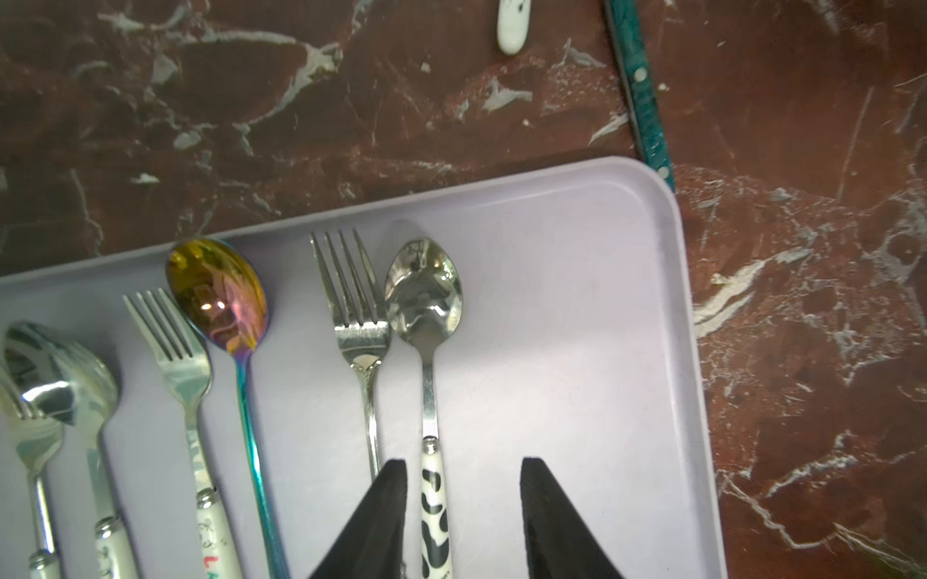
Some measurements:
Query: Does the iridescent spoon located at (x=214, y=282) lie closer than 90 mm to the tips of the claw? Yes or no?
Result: No.
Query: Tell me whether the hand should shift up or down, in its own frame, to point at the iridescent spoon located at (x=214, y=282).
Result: Up.
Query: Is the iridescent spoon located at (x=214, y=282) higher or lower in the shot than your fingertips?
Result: Higher.
